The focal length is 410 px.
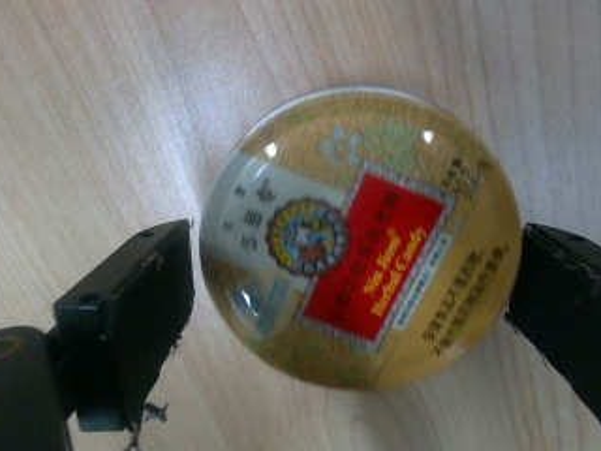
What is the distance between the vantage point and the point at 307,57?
0.099 m

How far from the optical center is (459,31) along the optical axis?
9.4 cm

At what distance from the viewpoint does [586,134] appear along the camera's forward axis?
0.324 feet

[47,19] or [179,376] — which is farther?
[179,376]

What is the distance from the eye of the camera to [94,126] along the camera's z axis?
0.109 metres

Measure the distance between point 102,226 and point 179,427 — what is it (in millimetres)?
75

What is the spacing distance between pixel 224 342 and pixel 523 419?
9.9cm

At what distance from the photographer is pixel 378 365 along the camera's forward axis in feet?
0.279

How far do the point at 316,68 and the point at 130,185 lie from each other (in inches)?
2.34

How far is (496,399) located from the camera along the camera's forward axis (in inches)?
5.02

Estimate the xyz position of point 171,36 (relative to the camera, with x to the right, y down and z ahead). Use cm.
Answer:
(-3.1, -4.6, 10.0)

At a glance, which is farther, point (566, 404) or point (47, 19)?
point (566, 404)

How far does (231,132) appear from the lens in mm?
107

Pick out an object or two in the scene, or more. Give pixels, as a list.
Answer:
- glossy round tin (359, 235)

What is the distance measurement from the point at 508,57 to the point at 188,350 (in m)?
0.122

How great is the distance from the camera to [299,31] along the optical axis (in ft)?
0.318

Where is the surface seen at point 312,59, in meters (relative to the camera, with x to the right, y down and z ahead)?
(0.003, -0.040, 0.099)

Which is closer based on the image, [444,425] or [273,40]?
[273,40]
